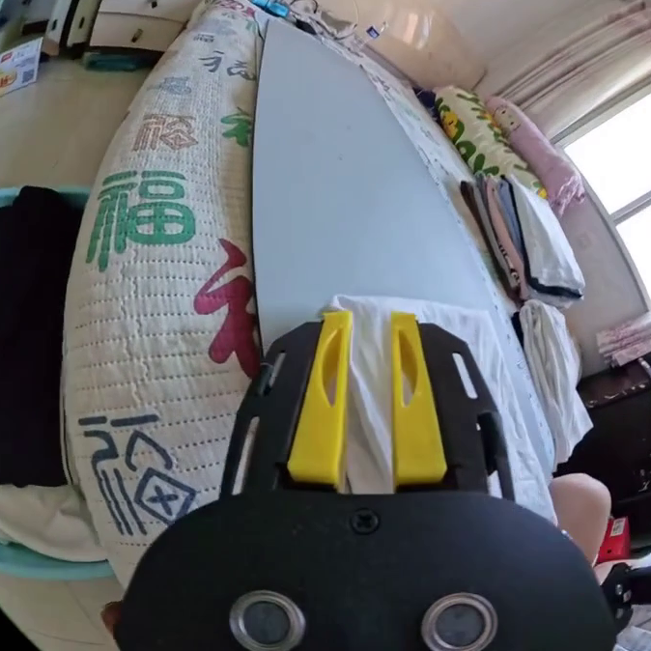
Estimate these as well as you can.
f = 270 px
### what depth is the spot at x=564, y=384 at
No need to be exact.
The camera sees the spot at x=564, y=384 at a depth of 0.46 meters.

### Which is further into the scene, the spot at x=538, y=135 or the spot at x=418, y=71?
Ranking the spot at x=538, y=135 and the spot at x=418, y=71 by depth, the farther comes out as the spot at x=418, y=71.

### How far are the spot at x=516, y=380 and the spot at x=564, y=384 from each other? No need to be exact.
The spot at x=564, y=384 lies at a distance from the spot at x=516, y=380 of about 0.24 meters.

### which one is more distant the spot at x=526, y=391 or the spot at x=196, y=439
Of the spot at x=526, y=391 and the spot at x=196, y=439, the more remote from the camera is the spot at x=526, y=391.

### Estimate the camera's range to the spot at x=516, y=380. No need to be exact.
The distance from the camera to the spot at x=516, y=380 is 0.39 meters.

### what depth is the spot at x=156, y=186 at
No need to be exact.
The spot at x=156, y=186 appears at a camera distance of 0.20 meters.

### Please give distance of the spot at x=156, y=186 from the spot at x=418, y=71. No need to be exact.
Going straight from the spot at x=156, y=186 to the spot at x=418, y=71 covers 2.27 meters.

